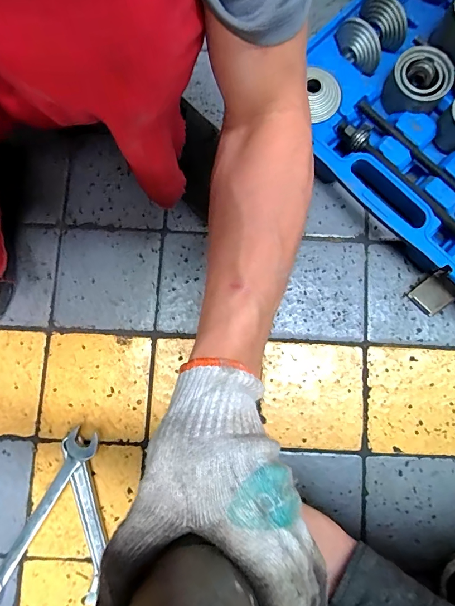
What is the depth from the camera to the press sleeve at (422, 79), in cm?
52.8
